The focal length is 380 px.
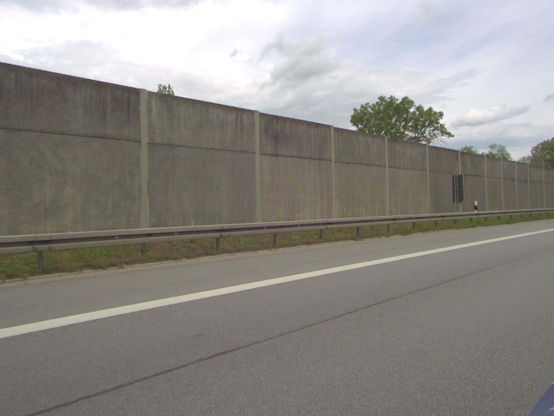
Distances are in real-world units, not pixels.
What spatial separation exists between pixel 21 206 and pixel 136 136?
3157 mm

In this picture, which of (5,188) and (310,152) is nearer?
(5,188)

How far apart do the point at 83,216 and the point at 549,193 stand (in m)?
38.8

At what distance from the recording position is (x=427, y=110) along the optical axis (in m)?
50.1

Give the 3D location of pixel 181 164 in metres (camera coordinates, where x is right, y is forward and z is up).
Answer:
(-2.78, 10.82, 1.21)

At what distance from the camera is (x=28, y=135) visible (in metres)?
8.24

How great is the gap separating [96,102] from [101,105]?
134mm

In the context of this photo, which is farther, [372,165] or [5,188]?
[372,165]

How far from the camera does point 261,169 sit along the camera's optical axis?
12.9 metres

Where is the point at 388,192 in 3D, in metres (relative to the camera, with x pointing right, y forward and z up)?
(5.23, 17.96, 0.72)

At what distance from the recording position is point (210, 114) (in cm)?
1150

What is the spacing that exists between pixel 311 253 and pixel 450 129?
47337 mm

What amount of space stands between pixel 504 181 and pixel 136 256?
2764 centimetres

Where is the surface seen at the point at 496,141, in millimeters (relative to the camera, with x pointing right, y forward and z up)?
(41931, 73290, 12185)

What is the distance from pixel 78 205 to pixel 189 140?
3.55 metres

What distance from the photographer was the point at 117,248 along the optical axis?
8.95 m

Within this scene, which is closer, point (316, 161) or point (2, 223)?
point (2, 223)

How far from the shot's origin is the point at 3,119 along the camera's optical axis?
791 centimetres

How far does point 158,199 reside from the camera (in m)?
10.3

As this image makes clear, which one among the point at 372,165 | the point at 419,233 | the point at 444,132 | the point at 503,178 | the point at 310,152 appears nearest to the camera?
the point at 310,152

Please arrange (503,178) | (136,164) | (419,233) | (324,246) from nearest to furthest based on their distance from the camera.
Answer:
1. (136,164)
2. (324,246)
3. (419,233)
4. (503,178)

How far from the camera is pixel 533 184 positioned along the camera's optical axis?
32.0 meters

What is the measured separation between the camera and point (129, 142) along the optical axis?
32.2 feet
